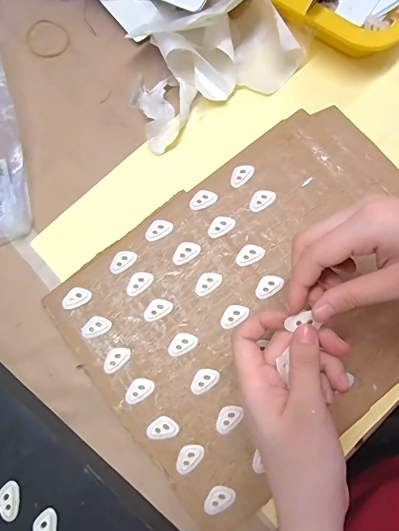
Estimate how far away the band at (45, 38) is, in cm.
39.6
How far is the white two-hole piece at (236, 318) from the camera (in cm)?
33.1
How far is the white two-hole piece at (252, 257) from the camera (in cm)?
34.3
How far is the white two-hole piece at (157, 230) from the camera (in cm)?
35.0
